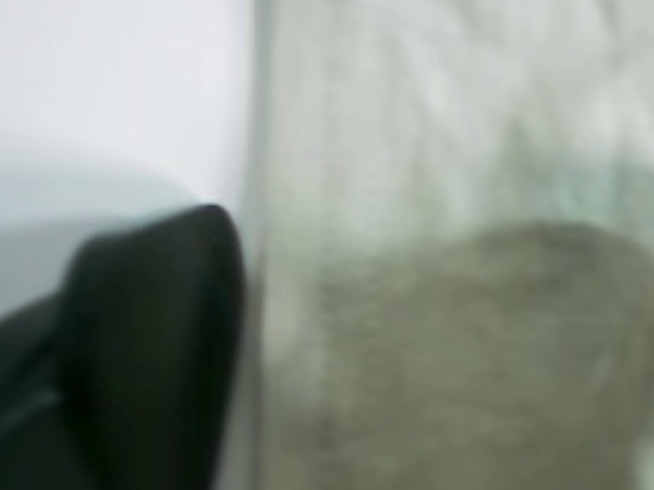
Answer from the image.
Need the closer of the surface at 395,74 and the surface at 109,324 to the camera.
Answer: The surface at 109,324
camera to the surface at 474,38 distance pls
Answer in cm.
Answer: 13.0 cm
i need the depth for the surface at 88,96
Answer in cm.
Answer: 12.8 cm
